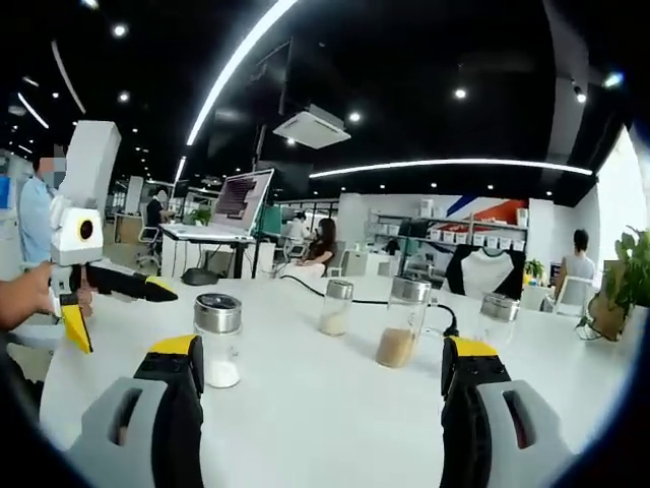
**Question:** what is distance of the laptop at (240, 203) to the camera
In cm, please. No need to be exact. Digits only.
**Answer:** 73

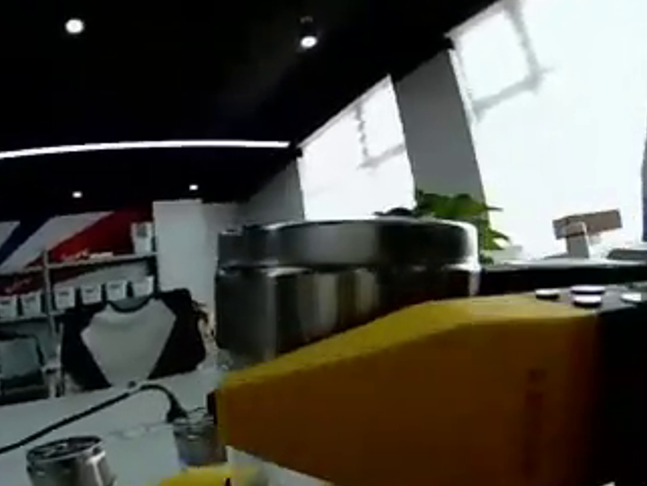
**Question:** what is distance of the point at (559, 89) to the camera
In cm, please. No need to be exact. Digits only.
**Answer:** 216

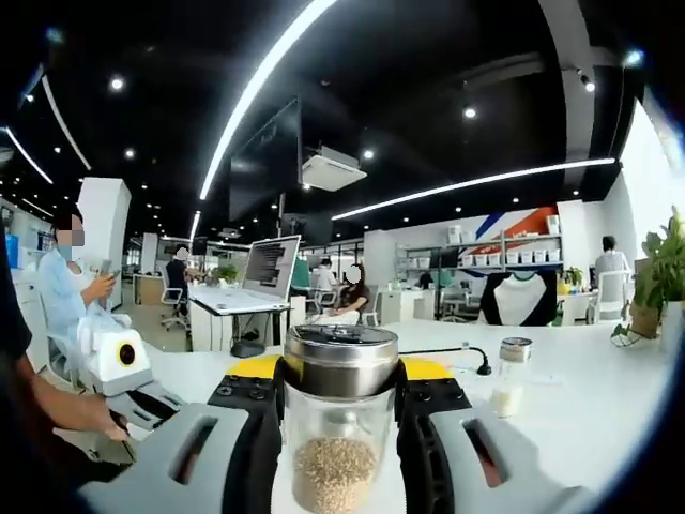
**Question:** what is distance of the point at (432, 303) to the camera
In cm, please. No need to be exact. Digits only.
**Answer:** 396

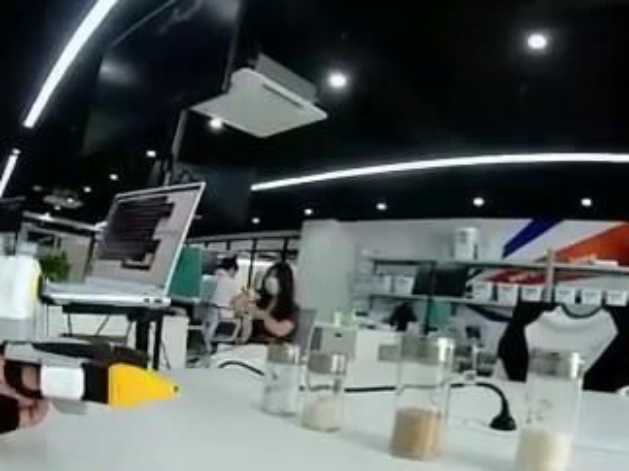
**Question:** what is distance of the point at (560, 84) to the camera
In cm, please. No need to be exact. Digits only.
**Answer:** 277

